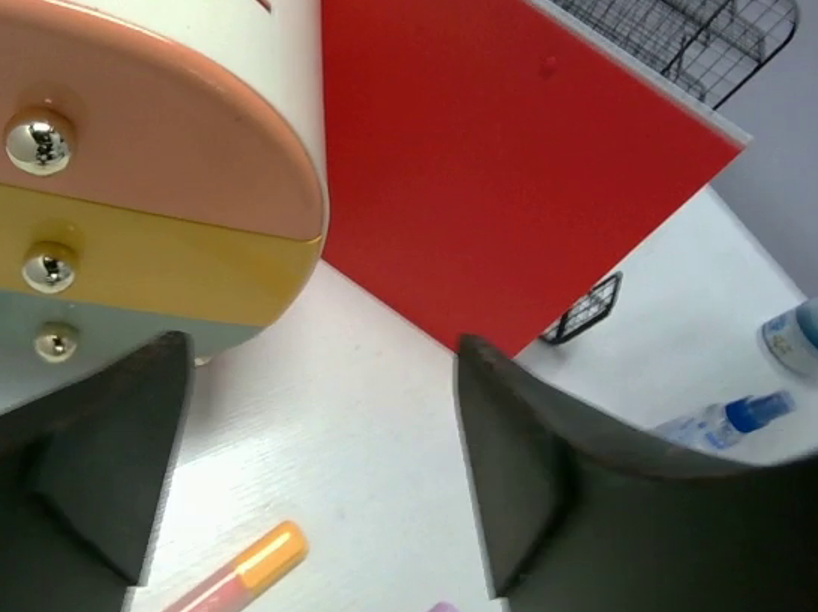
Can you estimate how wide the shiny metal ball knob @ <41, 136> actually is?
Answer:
0.8 in
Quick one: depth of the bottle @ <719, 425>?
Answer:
16.3 in
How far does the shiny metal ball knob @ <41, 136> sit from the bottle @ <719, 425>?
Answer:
17.9 in
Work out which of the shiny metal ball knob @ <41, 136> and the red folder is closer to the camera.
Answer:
the shiny metal ball knob
